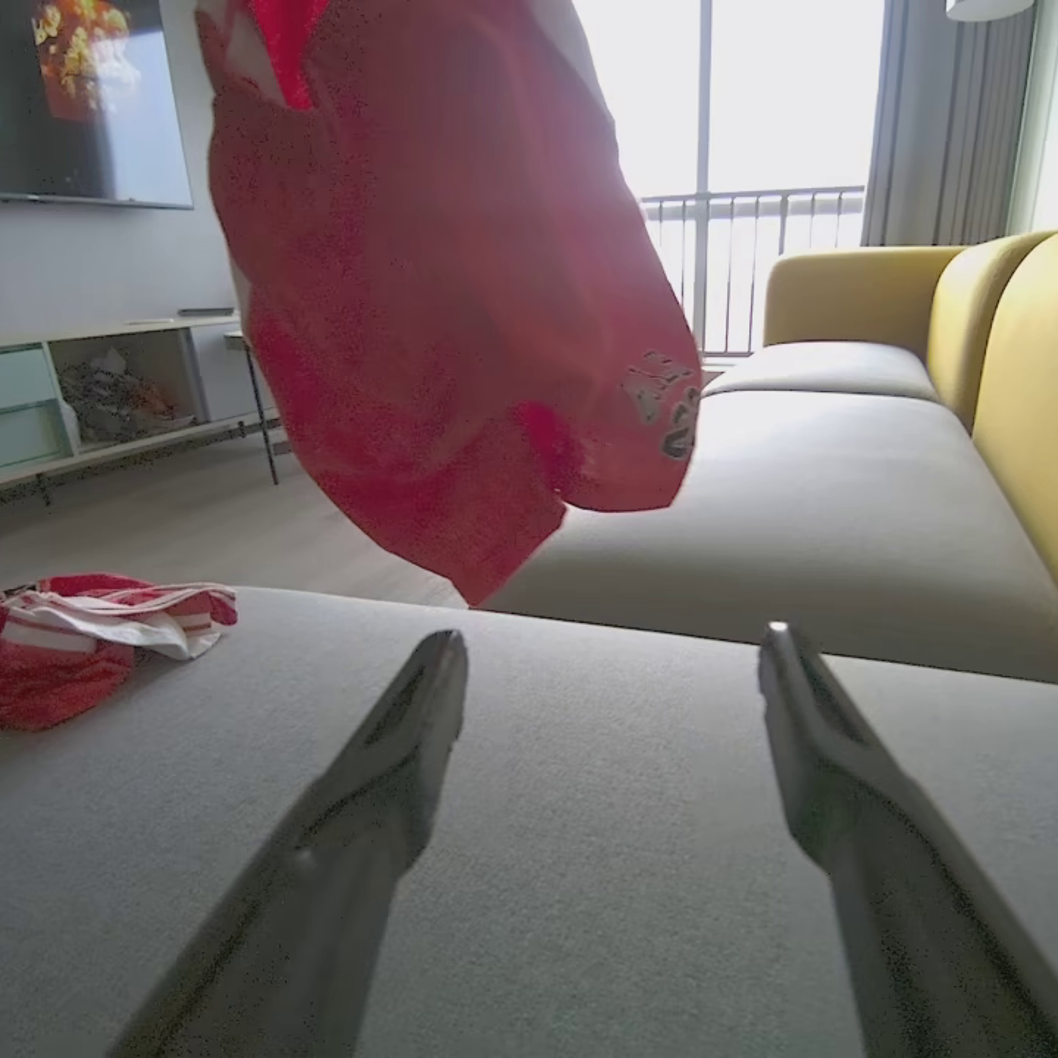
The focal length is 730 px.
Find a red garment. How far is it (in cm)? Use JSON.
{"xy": [15, 659], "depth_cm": 40.4}
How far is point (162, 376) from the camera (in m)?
2.380
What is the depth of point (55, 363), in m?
2.160
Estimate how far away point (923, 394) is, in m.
1.570
